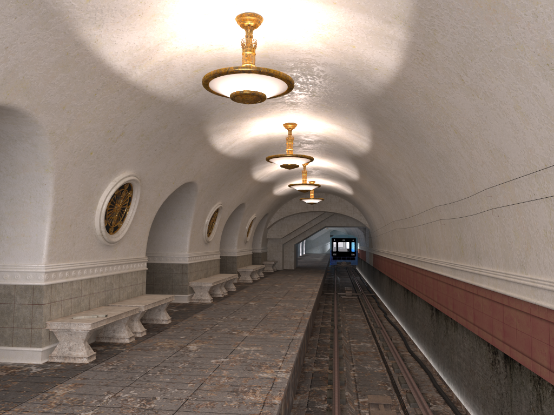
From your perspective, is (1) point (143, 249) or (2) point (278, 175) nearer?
(1) point (143, 249)

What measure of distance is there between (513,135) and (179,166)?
6.49 metres

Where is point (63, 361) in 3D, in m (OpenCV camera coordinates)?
(-2.70, 1.95, 6.07)

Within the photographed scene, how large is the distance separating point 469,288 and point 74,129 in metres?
5.74

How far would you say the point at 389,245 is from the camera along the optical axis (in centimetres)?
1682

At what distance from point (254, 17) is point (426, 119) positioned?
2.54 m

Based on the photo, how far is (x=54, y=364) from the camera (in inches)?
235

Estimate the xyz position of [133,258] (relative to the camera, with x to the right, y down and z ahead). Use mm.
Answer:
(-2610, 929, 8718)

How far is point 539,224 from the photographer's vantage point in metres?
4.40

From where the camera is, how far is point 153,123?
7.22 m

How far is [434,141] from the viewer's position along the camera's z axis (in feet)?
21.3

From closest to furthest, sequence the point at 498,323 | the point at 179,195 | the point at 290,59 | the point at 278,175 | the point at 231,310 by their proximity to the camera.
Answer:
the point at 498,323 → the point at 290,59 → the point at 231,310 → the point at 179,195 → the point at 278,175

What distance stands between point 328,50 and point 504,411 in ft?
16.0

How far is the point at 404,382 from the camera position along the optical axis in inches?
336

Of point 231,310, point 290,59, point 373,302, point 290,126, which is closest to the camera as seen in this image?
point 290,59

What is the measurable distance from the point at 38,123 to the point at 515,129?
4.78 meters

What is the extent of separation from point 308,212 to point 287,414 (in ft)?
64.5

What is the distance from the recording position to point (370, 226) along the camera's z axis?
22.9m

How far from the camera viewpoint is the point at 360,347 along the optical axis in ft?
40.3

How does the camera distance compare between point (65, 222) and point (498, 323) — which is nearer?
point (498, 323)

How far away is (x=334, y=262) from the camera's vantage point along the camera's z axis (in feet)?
124

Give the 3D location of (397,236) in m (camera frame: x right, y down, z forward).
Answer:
(3.62, 0.88, 14.37)

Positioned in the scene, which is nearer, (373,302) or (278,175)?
(278,175)
